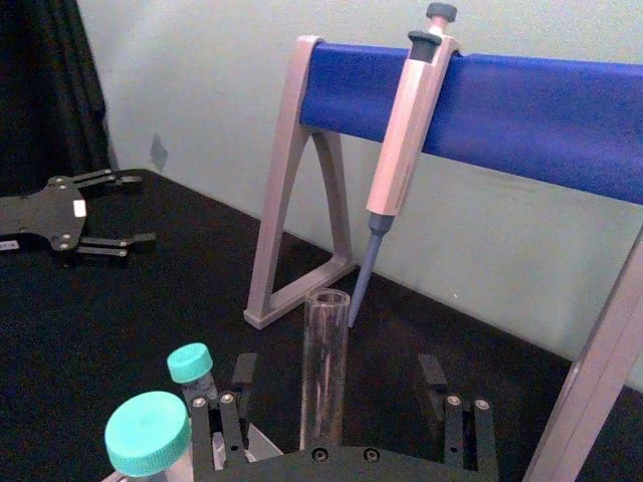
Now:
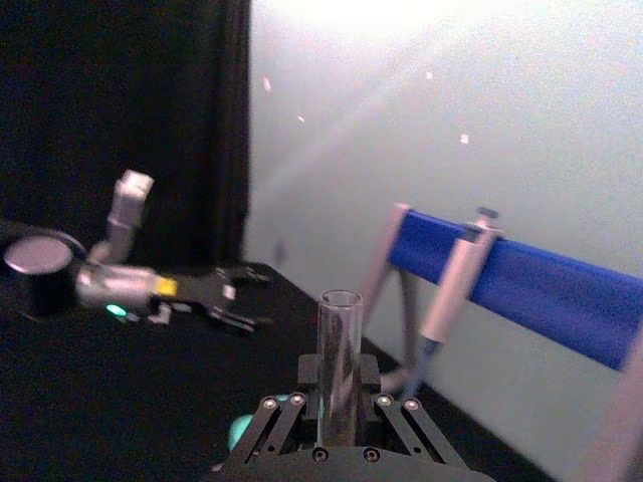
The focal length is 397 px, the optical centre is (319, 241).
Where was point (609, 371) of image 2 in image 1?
[572, 212]
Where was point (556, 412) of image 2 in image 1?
[510, 269]
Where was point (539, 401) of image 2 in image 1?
[491, 261]
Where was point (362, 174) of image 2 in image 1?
[241, 20]
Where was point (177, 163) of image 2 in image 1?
out of view
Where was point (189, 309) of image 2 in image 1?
[16, 245]
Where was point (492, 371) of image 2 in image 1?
[436, 239]
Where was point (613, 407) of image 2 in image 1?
[637, 253]
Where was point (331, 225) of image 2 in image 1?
[213, 101]
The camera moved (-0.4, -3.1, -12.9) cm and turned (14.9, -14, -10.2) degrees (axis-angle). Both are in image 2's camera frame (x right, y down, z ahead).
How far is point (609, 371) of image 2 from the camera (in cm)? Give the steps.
In image 1: (572, 212)
Lens distortion: small
Corrected for the turn = (572, 212) rotated by (-14.9, 14, 10.2) degrees = (742, 390)
Parallax in x = 742 − 609 = 133 px
Pixels from centre = 742 − 319 = 423 px
Depth = (focal length × move right − pixels from centre × move ahead) / parallax = (397 × (-0.4) − 423 × (-12.9)) / 133 = (-158.8 − (-5456.7)) / 133 = 5297.9 / 133 = 39.8 cm
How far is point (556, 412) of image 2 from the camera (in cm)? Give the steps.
In image 1: (510, 269)
Lens distortion: small
Corrected for the turn = (510, 269) rotated by (-14.9, 14, 10.2) degrees = (648, 446)
Parallax in x = 648 − 556 = 92 px
Pixels from centre = 648 − 319 = 329 px
Depth = (focal length × move right − pixels from centre × move ahead) / parallax = (397 × (-0.4) − 329 × (-12.9)) / 92 = (-158.8 − (-4244.1)) / 92 = 4085.3 / 92 = 44.4 cm
